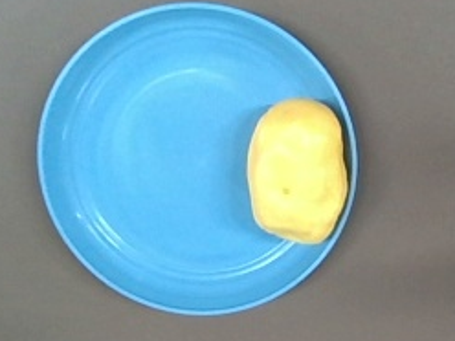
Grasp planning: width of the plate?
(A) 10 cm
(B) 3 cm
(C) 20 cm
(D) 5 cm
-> C
